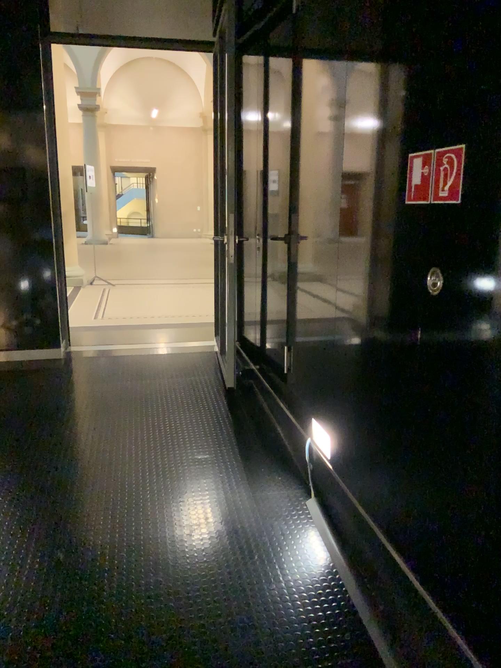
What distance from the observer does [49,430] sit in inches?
131

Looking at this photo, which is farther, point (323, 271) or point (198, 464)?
point (198, 464)

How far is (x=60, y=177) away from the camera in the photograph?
4.72m

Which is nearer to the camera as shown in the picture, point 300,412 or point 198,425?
point 300,412

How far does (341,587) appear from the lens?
2127 millimetres

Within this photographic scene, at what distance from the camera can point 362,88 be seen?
204cm

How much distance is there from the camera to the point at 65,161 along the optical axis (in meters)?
4.77

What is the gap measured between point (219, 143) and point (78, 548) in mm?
2951

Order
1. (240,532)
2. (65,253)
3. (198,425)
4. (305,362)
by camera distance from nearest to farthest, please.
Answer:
(240,532), (305,362), (198,425), (65,253)

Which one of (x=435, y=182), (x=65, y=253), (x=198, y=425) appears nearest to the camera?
(x=435, y=182)

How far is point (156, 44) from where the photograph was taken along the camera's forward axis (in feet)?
14.6

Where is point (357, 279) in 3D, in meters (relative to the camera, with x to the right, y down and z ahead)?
(0.43, -0.19, 2.21)

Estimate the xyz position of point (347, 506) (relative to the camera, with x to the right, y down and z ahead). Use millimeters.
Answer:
(424, 780, 2404)

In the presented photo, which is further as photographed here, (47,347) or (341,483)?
(47,347)

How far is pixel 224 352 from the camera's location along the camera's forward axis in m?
4.39

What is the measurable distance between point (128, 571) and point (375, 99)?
2.00 metres

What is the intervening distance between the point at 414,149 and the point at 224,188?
2.64m

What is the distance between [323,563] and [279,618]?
0.35 metres

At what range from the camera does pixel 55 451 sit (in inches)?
122

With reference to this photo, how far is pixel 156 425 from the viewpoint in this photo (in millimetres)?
3518

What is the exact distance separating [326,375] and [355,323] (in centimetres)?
41

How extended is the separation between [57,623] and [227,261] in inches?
114

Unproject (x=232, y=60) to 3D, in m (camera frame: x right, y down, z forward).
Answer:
(-0.12, -1.92, 3.98)
